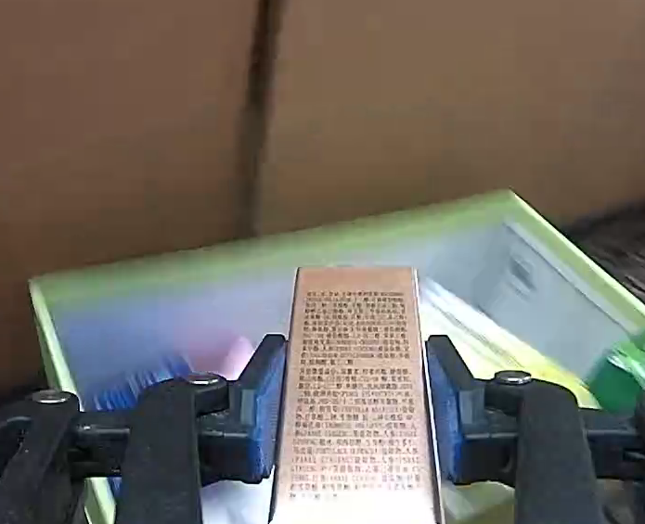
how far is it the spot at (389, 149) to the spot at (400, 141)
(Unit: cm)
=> 0.8 cm
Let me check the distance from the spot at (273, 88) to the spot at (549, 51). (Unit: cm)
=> 18.3 cm
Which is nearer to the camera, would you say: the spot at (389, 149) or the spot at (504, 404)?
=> The spot at (504, 404)
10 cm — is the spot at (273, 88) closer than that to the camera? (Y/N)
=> N
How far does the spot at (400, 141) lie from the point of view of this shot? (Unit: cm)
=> 37.4 cm
